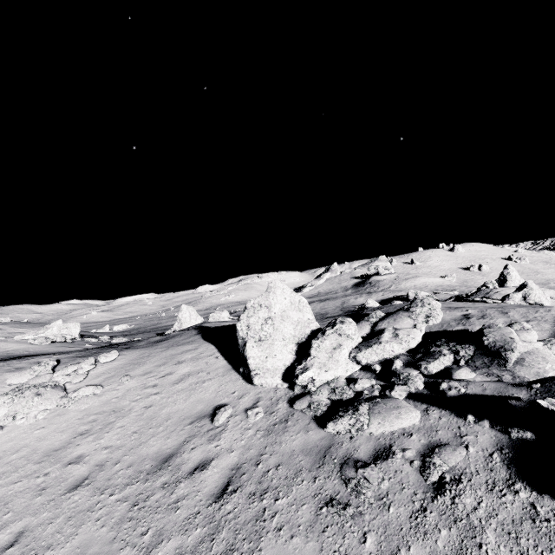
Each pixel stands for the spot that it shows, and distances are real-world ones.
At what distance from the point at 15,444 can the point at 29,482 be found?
2.62m

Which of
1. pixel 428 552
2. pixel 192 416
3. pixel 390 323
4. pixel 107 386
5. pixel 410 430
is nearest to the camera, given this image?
pixel 428 552

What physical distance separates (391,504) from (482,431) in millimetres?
2246

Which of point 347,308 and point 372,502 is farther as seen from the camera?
point 347,308

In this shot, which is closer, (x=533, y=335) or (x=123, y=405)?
(x=533, y=335)

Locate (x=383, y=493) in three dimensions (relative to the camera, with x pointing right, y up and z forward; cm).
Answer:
(179, -365, 468)

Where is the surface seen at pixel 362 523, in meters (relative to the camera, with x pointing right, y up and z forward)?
(1.33, -3.86, 4.36)

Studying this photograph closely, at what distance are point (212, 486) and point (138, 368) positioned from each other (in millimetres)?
8634

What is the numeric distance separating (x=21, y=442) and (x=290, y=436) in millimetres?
9247

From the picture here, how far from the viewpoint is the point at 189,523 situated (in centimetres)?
533

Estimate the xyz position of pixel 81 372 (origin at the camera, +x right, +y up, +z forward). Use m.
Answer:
(-9.33, -4.51, 13.18)

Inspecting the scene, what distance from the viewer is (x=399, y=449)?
538 centimetres

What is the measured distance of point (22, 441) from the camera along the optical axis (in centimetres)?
918

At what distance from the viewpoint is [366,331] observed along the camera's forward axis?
1019 centimetres

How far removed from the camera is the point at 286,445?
21.2 ft

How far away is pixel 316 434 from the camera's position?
6512 millimetres

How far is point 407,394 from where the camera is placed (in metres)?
6.72

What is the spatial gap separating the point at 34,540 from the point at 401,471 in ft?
25.1

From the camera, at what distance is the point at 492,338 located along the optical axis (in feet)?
22.6

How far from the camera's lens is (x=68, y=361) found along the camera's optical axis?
15.3 m

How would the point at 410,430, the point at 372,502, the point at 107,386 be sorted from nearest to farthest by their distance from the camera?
the point at 372,502, the point at 410,430, the point at 107,386

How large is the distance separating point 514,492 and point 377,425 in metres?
2.34

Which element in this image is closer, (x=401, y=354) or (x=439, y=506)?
(x=439, y=506)
